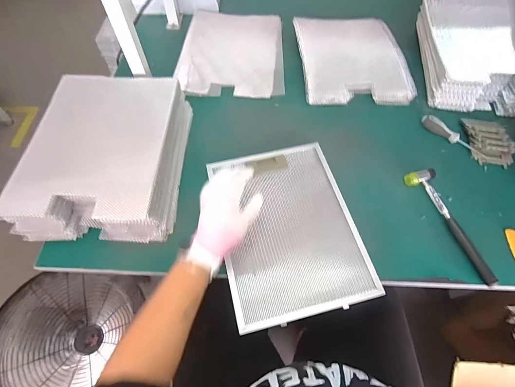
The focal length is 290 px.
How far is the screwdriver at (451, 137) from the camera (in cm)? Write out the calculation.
Edges: (423, 116), (485, 157)
Actual span across the line of sight ≈ 17.1 cm
Span in the image = √((485 − 423)² + (157 − 116)²) = 74 px
Depth = focal length × actual span / span in the image = 290 × 17.1 / 74 = 67.0 cm
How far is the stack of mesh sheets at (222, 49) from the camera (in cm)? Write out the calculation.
Edges: (174, 71), (283, 71)
Actual span across the line of sight ≈ 30.0 cm
Span in the image = 283 − 174 = 109 px
Depth = focal length × actual span / span in the image = 290 × 30.0 / 109 = 79.8 cm
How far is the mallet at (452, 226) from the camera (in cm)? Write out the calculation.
Edges: (409, 172), (497, 283)
Actual span across the line of sight ≈ 28.0 cm
Span in the image = √((497 − 409)² + (283 − 172)²) = 142 px
Depth = focal length × actual span / span in the image = 290 × 28.0 / 142 = 57.2 cm
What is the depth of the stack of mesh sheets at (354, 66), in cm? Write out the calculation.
Edges: (293, 19), (416, 95)
Actual span across the line of sight ≈ 39.3 cm
Span in the image = √((416 − 293)² + (95 − 19)²) = 145 px
Depth = focal length × actual span / span in the image = 290 × 39.3 / 145 = 78.6 cm
